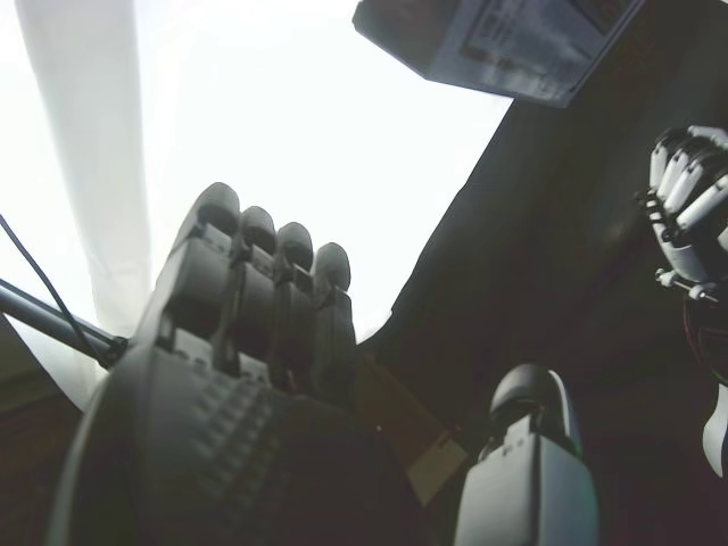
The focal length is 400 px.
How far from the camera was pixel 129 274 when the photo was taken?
10.52 inches

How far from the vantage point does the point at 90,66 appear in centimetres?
16.2

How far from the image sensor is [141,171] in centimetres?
21.0

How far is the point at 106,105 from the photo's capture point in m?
0.177

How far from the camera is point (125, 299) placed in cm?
28.6

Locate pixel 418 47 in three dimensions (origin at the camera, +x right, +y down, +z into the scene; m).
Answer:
(0.011, -0.065, 0.095)

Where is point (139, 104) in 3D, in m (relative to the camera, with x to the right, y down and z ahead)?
(-0.113, -0.099, 0.183)

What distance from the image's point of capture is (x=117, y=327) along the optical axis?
1.014ft

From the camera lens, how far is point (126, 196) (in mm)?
219

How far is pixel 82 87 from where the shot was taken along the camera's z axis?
168mm

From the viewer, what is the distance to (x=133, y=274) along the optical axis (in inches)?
10.56
